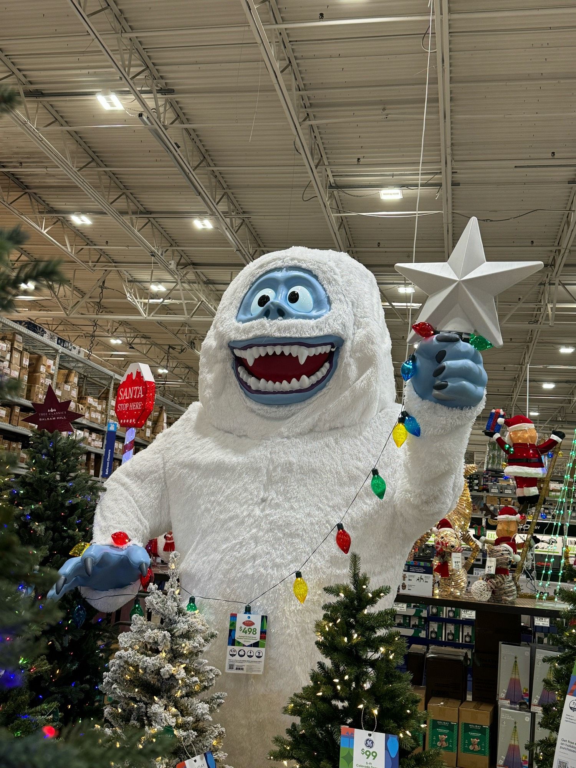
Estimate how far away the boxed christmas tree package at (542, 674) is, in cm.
296.3
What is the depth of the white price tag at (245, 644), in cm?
207.4
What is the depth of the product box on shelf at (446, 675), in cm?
341.8
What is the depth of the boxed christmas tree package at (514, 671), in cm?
305.3
